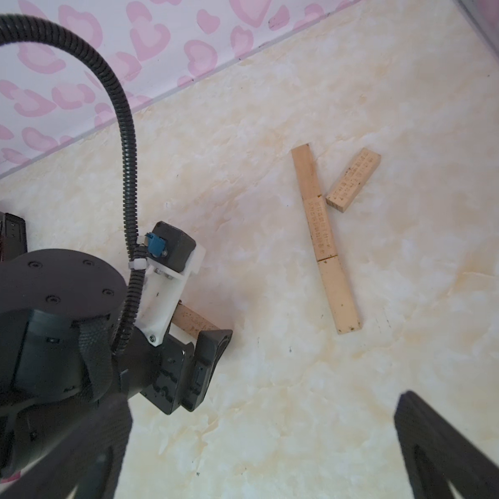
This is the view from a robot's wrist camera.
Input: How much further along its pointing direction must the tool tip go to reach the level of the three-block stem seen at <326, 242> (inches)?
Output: The gripper's remaining advance to be level with the three-block stem seen at <326, 242> is 8.9 inches.
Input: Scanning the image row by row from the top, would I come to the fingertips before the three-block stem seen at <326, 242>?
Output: No.
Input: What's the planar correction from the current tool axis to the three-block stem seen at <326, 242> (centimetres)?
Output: The in-plane displacement from the gripper axis to the three-block stem seen at <326, 242> amounts to 7.6 centimetres right and 4.7 centimetres down.
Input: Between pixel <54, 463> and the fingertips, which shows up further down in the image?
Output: Pixel <54, 463> is further down in the image.
